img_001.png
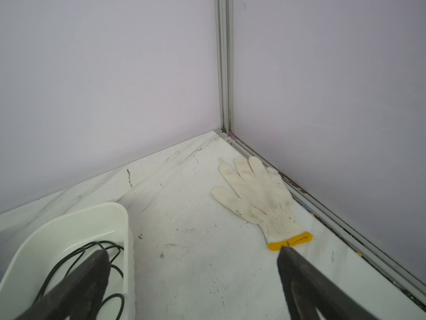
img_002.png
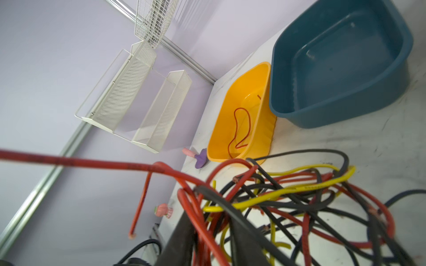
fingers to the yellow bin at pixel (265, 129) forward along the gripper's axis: 0.202 metres
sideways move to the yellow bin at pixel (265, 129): right 0.112 metres
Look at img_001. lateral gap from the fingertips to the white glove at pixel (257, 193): right 0.133 metres
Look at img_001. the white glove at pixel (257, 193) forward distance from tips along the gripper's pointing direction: 0.219 metres
